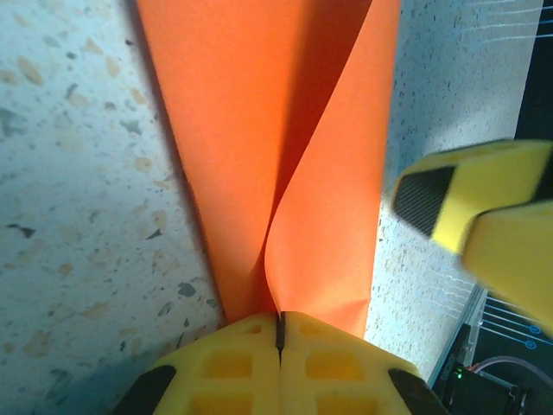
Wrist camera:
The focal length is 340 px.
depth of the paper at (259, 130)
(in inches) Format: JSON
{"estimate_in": 3.0}

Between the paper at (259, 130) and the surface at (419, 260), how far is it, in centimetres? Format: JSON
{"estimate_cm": 18.3}

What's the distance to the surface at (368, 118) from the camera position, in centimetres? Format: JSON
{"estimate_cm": 11.4}

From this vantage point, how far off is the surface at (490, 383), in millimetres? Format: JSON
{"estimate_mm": 389}

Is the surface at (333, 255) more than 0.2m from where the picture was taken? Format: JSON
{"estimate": false}

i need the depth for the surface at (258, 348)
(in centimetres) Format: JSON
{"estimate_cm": 7.0}

